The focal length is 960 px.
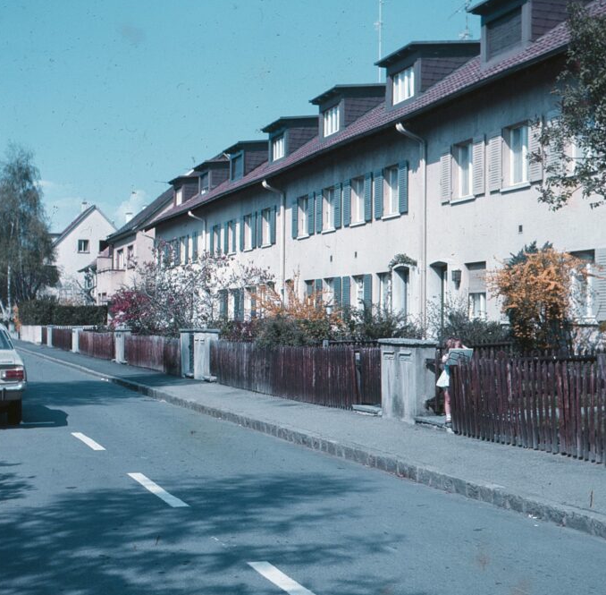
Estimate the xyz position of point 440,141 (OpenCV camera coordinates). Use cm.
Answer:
(348, -395, 2430)

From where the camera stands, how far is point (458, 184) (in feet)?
77.8

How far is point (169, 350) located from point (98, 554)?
2483cm

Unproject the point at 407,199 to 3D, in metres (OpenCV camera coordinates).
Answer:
(2.80, -2.65, 25.82)

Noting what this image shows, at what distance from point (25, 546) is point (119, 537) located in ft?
2.21

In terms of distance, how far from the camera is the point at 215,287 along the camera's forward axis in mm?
37174

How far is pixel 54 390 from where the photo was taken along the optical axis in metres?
24.3

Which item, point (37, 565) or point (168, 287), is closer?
point (37, 565)

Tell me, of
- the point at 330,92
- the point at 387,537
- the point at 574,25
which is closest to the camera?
the point at 387,537

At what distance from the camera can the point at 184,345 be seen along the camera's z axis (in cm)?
2882

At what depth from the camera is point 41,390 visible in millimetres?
24190

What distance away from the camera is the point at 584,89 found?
1184 cm

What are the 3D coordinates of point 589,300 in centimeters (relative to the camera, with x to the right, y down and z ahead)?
(550, 5, 1839)

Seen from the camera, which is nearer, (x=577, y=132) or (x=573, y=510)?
(x=573, y=510)

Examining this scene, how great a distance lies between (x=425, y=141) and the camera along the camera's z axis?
81.9ft

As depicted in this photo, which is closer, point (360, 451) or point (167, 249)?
point (360, 451)

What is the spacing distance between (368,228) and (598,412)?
59.1 ft

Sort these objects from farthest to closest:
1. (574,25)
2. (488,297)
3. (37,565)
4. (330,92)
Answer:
1. (330,92)
2. (488,297)
3. (574,25)
4. (37,565)

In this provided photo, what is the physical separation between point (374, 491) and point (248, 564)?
11.6 feet

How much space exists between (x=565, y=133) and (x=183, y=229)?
40.3m

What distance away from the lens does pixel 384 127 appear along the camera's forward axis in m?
25.6

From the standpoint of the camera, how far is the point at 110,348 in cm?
4248

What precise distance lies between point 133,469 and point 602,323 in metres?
10.1
